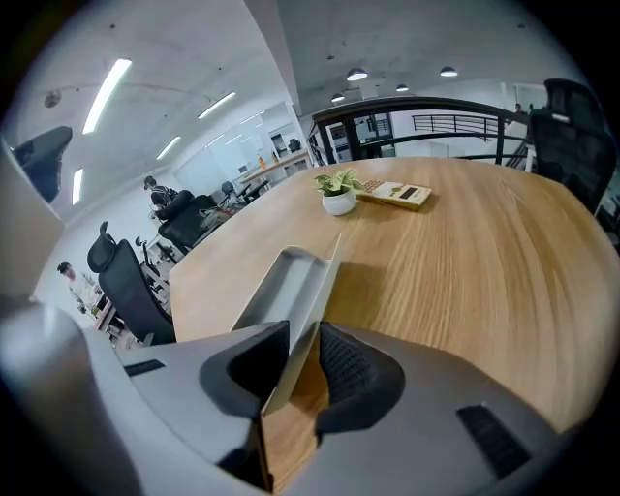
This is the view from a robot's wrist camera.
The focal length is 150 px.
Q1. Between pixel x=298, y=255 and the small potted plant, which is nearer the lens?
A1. pixel x=298, y=255

